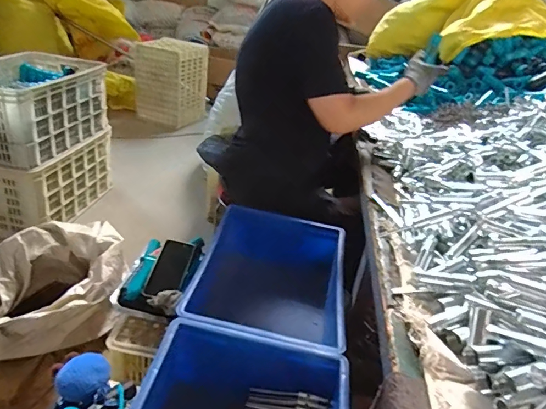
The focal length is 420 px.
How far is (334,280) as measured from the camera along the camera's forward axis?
0.936m

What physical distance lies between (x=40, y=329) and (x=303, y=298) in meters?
0.609

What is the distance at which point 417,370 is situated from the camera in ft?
1.597

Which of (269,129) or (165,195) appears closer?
(269,129)

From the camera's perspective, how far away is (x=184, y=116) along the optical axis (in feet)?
7.940

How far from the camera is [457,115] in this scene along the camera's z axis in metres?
1.126

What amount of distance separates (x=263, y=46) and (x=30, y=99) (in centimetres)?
68.7

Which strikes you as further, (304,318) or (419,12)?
(419,12)

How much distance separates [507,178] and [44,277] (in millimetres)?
1083

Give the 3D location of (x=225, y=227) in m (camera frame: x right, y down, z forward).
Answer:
(-0.114, 0.054, 1.009)

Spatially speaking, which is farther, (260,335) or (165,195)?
(165,195)

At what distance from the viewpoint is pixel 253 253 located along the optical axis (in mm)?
1033

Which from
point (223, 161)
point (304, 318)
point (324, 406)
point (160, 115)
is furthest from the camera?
point (160, 115)

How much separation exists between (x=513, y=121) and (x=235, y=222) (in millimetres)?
660

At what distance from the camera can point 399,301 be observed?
22.86 inches

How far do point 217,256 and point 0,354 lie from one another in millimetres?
508

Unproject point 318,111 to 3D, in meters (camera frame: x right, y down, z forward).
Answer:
(0.113, -0.230, 1.034)

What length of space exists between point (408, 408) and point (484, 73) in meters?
1.382

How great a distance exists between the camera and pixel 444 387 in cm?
46.7

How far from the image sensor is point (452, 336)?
1.721 ft

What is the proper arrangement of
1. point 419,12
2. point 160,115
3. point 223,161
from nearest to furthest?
point 223,161 < point 419,12 < point 160,115

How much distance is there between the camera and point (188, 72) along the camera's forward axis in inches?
94.36

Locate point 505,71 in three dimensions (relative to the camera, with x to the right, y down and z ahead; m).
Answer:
(0.800, -0.460, 1.448)
